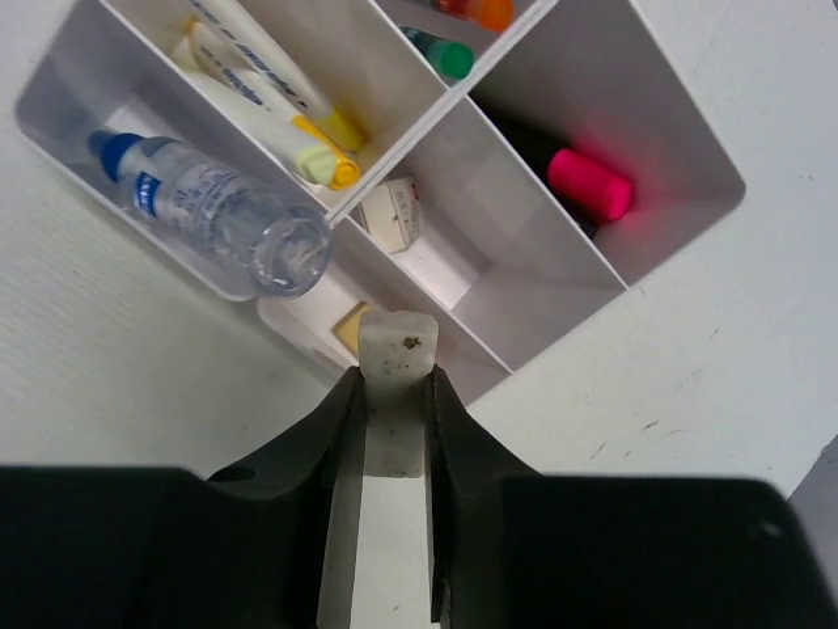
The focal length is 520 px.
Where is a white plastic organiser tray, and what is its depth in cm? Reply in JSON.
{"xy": [502, 265], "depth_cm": 27.8}
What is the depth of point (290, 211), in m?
0.157
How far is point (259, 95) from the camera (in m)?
0.190
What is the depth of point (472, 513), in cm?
4.3
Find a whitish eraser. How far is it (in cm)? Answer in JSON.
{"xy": [397, 341], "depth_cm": 13.8}
